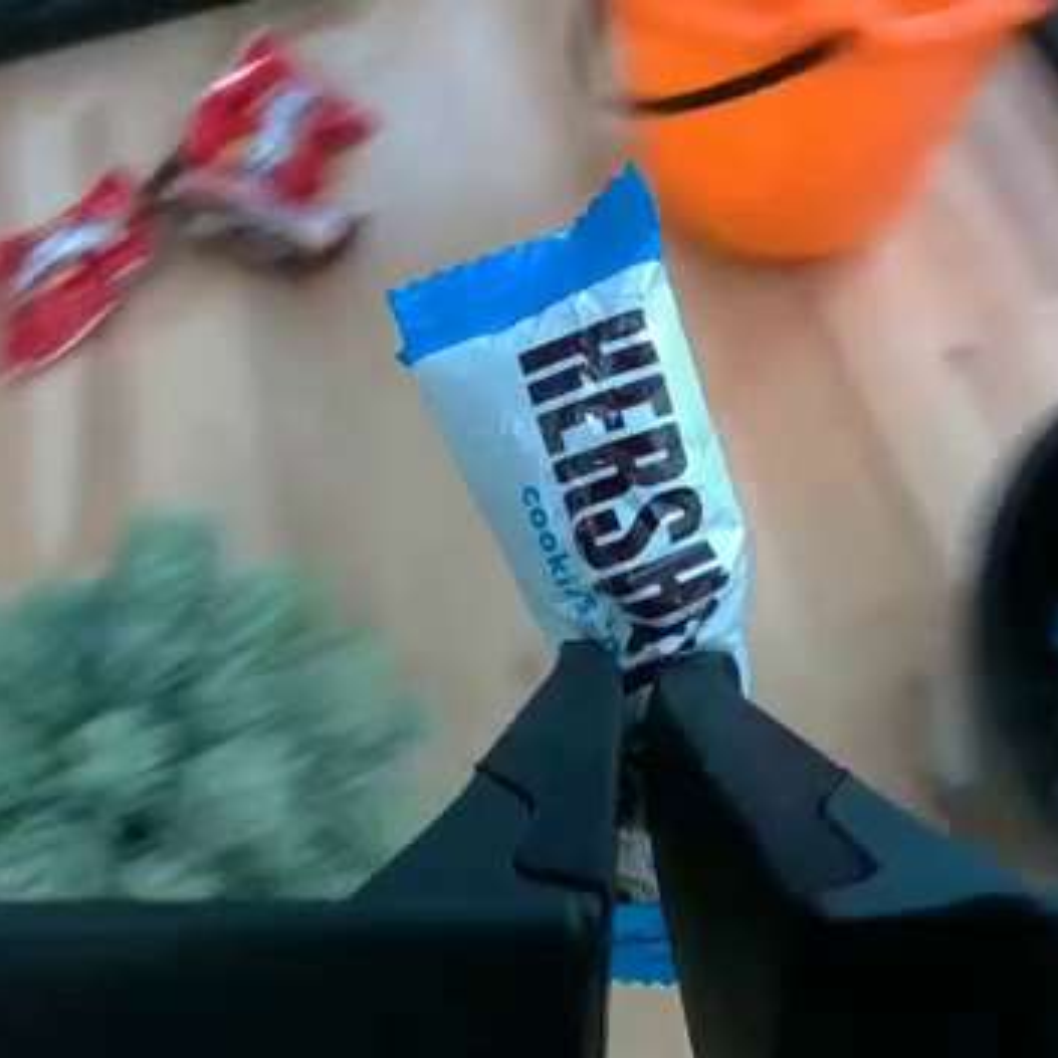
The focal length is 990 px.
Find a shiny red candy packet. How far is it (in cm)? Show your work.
Pixel: (58, 269)
Edge pixels: (39, 228), (96, 324)
Apparent size = √((96 − 39)² + (324 − 228)²) = 112 px
Real size ≈ 4.6 cm
Distance from the camera = focal length × real size / apparent size = 990 × 4.6 / 112 = 40.7 cm
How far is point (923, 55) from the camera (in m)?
0.264
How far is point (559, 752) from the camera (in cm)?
7.8
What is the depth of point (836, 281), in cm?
38.7
